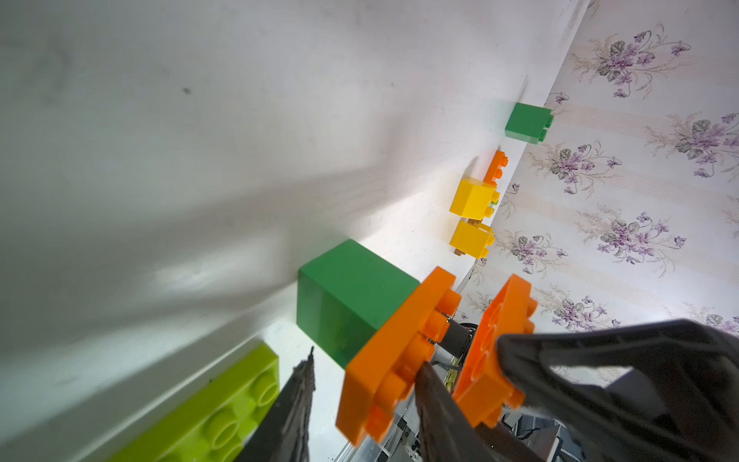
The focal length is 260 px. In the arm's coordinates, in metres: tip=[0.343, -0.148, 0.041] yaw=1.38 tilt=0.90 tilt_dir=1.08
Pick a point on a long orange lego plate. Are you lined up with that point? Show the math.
Long orange lego plate: pixel (383, 360)
Going straight down, the gripper lands at: (335, 347)
Error right in the image ≈ 0.000 m
Error up in the image ≈ 0.021 m, after correcting for the viewing angle (in raw pixels, the point is below the landing spot)
Image right, in the arm's axes = (cos(yaw), sin(yaw)) = (cos(1.38), sin(1.38)) = (0.190, 0.982)
Image up, in the arm's axes = (-sin(yaw), cos(yaw)) = (-0.982, 0.190)
Move = error right × image right + error up × image up = 0.000 × (0.190, 0.982) + 0.021 × (-0.982, 0.190) = (-0.021, 0.004) m
New position = tip + move = (0.343, -0.148) + (-0.021, 0.004) = (0.322, -0.144) m
Distance to move = √((-0.021)² + 0.004²) = 0.021 m
Lined up (within 0.02 m)? 0.021 ≥ 0.02, so no
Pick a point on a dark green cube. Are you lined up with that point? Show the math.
Dark green cube: pixel (351, 295)
Going straight down, the gripper lands at: (335, 347)
Error right in the image ≈ 0.012 m
Error up in the image ≈ 0.020 m
Image right, in the arm's axes = (cos(yaw), sin(yaw)) = (cos(1.38), sin(1.38)) = (0.190, 0.982)
Image up, in the arm's axes = (-sin(yaw), cos(yaw)) = (-0.982, 0.190)
Move = error right × image right + error up × image up = 0.012 × (0.190, 0.982) + 0.020 × (-0.982, 0.190) = (-0.017, 0.016) m
New position = tip + move = (0.343, -0.148) + (-0.017, 0.016) = (0.326, -0.132) m
Distance to move = √((-0.017)² + 0.016²) = 0.023 m
Lined up (within 0.02 m)? 0.023 ≥ 0.02, so no
